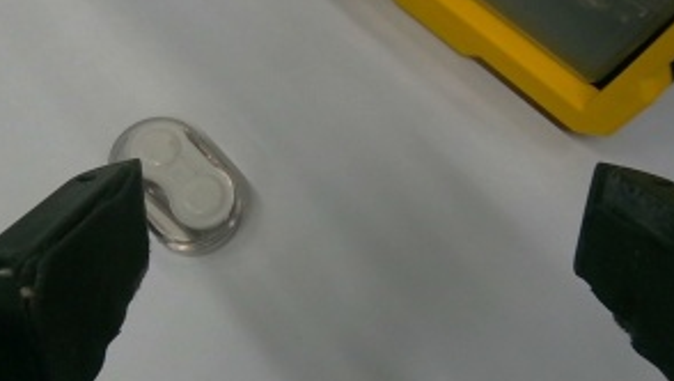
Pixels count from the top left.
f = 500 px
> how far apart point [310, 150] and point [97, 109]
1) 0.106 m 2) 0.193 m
1
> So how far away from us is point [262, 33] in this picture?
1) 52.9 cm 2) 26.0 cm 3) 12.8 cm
2
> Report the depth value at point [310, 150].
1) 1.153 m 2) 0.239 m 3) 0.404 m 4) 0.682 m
2
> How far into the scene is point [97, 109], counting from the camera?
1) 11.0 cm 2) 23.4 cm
2
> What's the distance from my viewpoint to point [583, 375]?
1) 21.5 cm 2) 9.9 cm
1
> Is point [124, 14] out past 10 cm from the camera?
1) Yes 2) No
1
